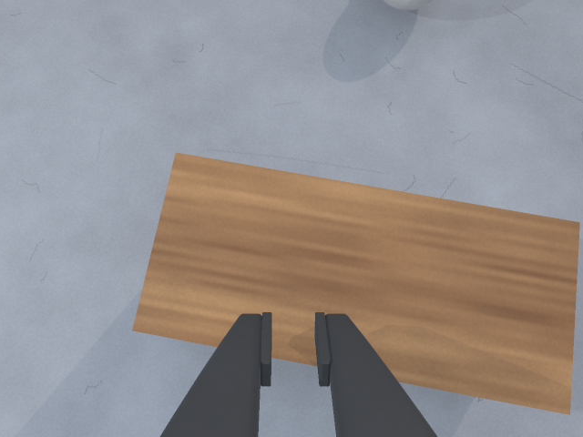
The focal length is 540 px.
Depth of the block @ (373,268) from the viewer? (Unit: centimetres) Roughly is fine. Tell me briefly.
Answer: From the lens, the block @ (373,268) is about 15 centimetres away.
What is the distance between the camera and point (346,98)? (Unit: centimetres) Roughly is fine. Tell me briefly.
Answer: In camera coordinates, point (346,98) has a depth of 24 centimetres.
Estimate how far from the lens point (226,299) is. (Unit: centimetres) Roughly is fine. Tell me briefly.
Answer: The camera is separated from point (226,299) by 15 centimetres.
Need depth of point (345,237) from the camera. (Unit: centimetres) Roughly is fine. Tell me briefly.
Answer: The distance between the lens and point (345,237) is 15 centimetres.
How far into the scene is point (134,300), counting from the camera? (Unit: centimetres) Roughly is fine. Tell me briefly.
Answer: Looking through the camera, point (134,300) is about 21 centimetres away.
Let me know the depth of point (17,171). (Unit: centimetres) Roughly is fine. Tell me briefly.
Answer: The range from the camera to point (17,171) is 23 centimetres.
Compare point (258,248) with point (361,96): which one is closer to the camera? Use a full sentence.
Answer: When point (258,248) and point (361,96) are compared by distance to the camera, the closer is point (258,248).
